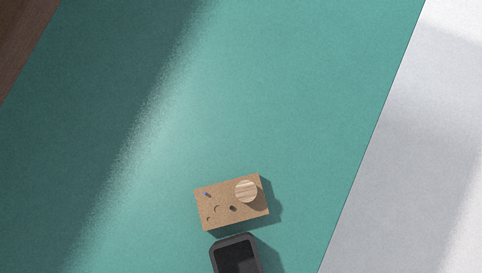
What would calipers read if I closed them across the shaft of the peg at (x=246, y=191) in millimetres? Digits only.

36

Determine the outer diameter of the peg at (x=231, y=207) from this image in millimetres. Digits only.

8

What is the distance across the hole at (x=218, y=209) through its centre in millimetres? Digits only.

14

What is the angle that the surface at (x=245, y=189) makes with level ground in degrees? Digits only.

0

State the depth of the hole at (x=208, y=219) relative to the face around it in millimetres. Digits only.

4

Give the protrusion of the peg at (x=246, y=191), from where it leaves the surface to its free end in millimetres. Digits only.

35

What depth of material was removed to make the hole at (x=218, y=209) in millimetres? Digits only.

3

